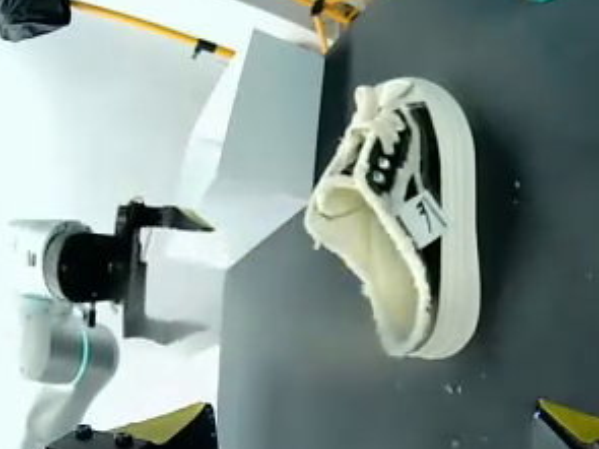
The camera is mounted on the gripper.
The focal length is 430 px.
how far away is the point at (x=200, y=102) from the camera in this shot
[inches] 77.8 in or so.
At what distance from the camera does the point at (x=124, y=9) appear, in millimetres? 1892 mm, roughly.
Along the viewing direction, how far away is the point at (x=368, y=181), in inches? About 11.6 in from the camera.
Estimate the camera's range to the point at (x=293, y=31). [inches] Roughly 90.8 in from the viewpoint.
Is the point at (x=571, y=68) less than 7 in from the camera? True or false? false
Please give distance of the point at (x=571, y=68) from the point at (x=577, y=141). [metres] I'd say 0.064 m.
